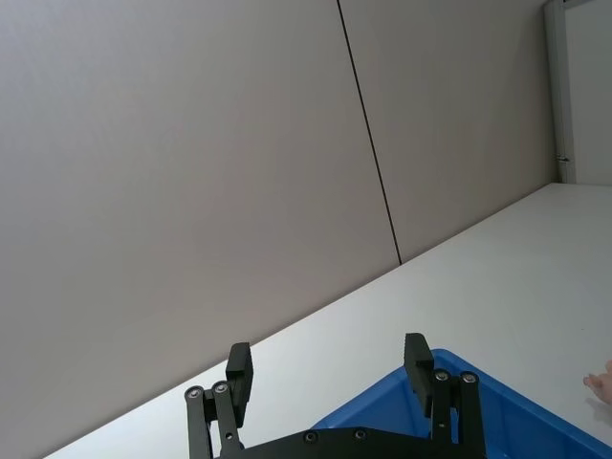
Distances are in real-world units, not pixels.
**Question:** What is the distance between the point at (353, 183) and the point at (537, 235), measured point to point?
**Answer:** Around 32.2 centimetres, point to point.

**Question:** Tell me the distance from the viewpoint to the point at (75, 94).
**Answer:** Depth: 41.3 centimetres.

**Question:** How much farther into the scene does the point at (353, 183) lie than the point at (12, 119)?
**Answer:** I'd say 20.5 centimetres.

